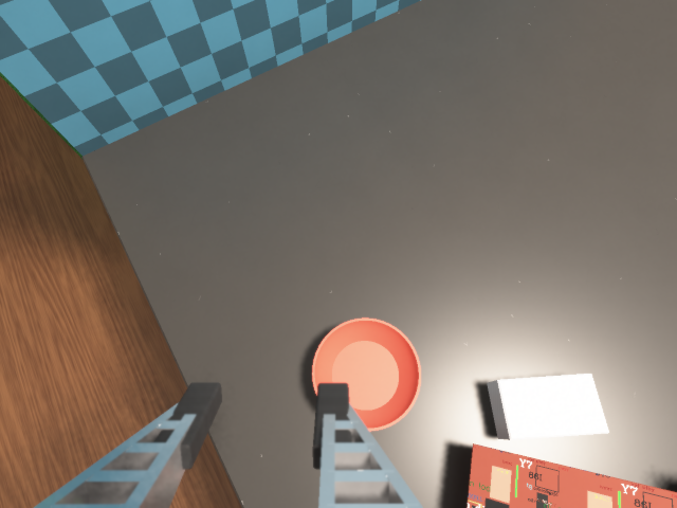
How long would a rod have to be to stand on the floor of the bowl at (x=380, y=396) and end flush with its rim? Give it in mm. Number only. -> 20
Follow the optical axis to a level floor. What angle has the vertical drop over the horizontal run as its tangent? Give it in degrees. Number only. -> 67
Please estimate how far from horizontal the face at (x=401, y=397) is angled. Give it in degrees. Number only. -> 53
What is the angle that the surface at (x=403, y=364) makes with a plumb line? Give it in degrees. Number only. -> 39
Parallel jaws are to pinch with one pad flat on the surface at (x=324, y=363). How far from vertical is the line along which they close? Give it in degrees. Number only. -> 55
